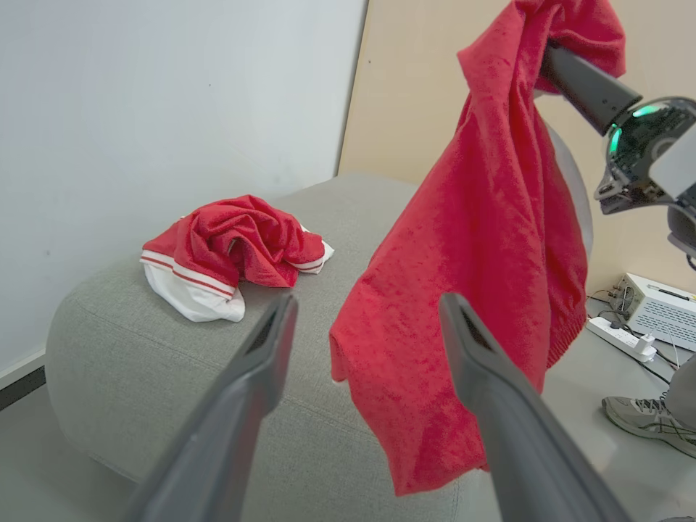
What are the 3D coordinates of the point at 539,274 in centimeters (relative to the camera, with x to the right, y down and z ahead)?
(9.7, 0.7, 17.4)

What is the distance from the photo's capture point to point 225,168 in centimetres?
99.1

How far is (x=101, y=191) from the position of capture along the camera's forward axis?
2.247 feet

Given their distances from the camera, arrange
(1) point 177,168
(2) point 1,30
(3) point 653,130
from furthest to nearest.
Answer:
(1) point 177,168
(2) point 1,30
(3) point 653,130

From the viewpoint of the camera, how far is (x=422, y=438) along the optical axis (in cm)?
19.1

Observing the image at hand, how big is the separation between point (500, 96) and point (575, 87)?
0.055 meters

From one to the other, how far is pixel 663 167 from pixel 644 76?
1.419 metres

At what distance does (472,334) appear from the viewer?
9.0 centimetres

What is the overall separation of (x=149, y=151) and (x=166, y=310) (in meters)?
0.485

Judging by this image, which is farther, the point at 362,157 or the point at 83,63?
the point at 362,157

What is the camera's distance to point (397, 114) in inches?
58.77

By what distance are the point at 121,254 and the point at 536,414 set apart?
878 millimetres

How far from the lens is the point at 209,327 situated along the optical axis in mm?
409

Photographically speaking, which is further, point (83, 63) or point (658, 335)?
point (658, 335)

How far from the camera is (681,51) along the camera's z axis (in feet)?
3.538

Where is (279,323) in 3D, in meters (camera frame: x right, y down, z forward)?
(-0.018, 0.017, 0.095)

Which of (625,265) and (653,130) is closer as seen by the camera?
(653,130)

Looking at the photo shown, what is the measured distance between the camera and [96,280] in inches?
18.11

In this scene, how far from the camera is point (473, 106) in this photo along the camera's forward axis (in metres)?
0.185

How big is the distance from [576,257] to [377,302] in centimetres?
12.1

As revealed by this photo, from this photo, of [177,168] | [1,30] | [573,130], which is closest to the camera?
[1,30]

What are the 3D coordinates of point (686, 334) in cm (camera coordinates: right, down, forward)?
(122.2, 26.4, 117.3)

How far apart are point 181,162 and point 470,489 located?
0.858 metres
